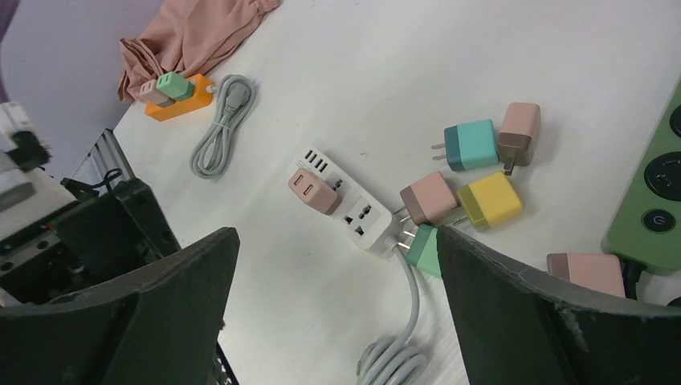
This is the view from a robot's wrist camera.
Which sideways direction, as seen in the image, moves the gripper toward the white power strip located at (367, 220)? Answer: Right
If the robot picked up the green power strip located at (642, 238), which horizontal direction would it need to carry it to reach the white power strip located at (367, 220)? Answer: Left
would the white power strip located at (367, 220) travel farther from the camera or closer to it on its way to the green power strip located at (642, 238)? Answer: Closer
